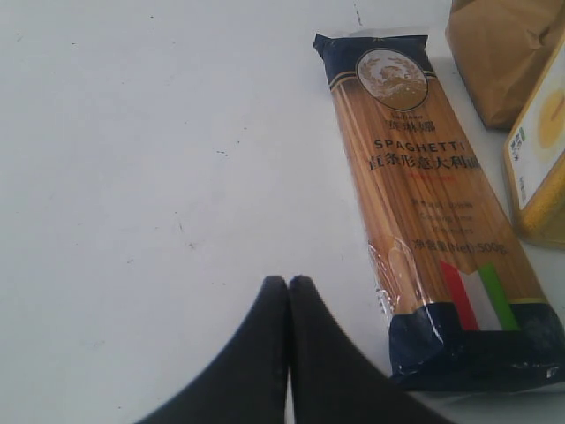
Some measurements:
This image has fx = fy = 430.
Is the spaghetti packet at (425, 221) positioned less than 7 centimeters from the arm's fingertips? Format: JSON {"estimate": false}
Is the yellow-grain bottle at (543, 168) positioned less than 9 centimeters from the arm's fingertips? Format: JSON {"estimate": false}
